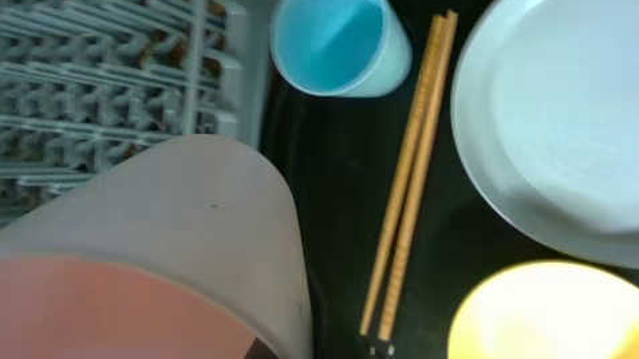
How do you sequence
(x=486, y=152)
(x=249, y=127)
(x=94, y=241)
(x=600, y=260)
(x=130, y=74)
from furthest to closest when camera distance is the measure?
1. (x=130, y=74)
2. (x=249, y=127)
3. (x=486, y=152)
4. (x=600, y=260)
5. (x=94, y=241)

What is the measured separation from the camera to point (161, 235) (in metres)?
0.070

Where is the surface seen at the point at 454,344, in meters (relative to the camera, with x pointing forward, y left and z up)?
(0.263, -0.080, -0.097)

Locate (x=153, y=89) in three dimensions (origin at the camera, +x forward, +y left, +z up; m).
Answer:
(0.429, 0.168, 0.091)

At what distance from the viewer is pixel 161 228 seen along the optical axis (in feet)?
0.235

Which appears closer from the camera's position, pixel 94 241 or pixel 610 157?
pixel 94 241

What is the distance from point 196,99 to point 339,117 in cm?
11.4

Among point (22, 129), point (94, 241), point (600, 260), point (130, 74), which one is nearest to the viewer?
point (94, 241)

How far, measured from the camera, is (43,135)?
0.521 m

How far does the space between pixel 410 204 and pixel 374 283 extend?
2.61 inches

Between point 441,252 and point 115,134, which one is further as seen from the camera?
point 115,134

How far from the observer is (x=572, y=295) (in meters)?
0.269

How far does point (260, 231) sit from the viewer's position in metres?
0.096

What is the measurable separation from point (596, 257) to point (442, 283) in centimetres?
9.6

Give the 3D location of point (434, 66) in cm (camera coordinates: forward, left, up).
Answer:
(30.6, -8.1, 8.0)

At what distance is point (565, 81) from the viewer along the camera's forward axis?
270 mm

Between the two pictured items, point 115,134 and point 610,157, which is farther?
point 115,134

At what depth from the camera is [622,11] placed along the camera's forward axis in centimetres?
25.5

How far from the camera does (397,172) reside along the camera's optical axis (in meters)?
0.323

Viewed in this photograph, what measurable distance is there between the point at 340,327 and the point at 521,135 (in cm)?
24.8

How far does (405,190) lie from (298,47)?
0.420 ft

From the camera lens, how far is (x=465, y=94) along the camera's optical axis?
286mm

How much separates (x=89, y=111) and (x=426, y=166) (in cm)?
37.5
